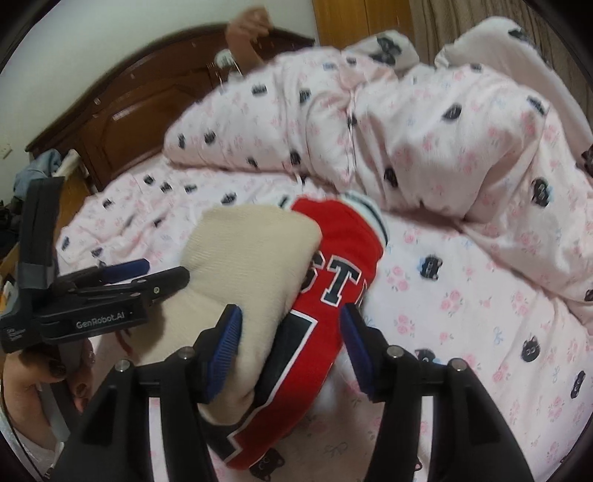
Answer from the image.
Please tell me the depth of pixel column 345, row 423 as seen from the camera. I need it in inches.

I'd say 5.4 inches.

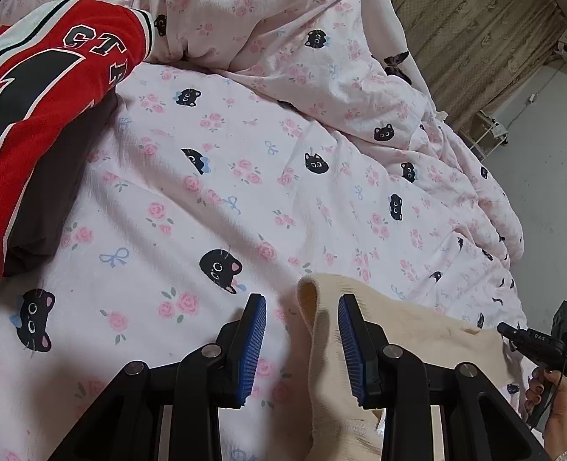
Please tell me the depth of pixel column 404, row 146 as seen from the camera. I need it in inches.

I'd say 13.9 inches.

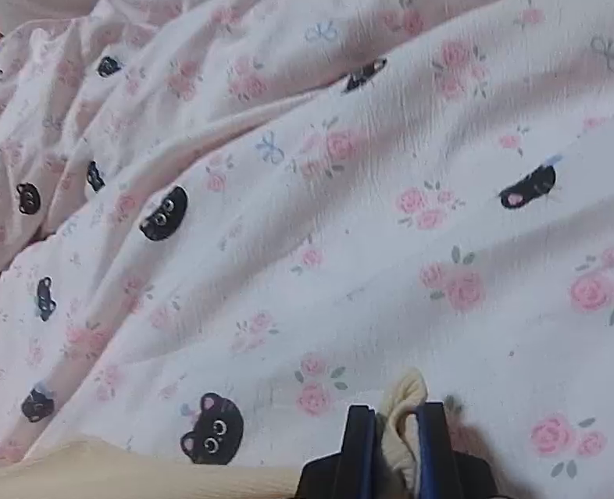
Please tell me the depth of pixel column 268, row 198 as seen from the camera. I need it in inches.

I'd say 8.8 inches.

